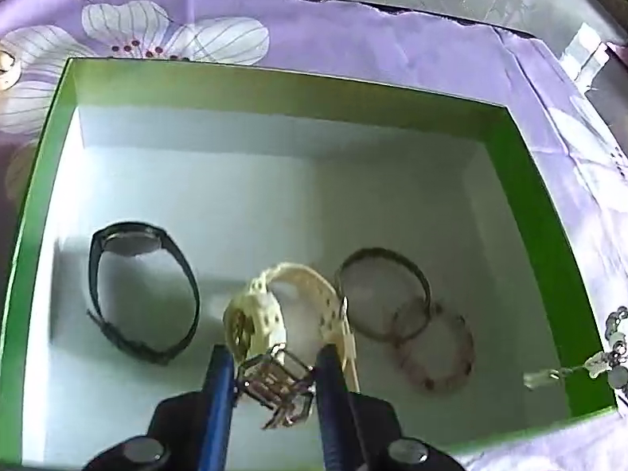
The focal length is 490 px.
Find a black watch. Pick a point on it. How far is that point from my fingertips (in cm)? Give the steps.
Where the fingertips would meet: at (271, 361), depth ≈ 13.1 cm
Black watch: at (128, 237), depth ≈ 24.1 cm
Ahead = object depth - fingertip depth = 24.1 - 13.1 = 11.0 cm
Right of the fingertips ≈ -7.3 cm
Down from the fingertips ≈ -3.3 cm
Total distance = √(ahead² + right² + down²) = √(11.0² + (-7.3)² + (-3.3)²) = 13.6 cm
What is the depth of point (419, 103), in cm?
28.8
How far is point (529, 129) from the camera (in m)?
0.415
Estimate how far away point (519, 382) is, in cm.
26.5
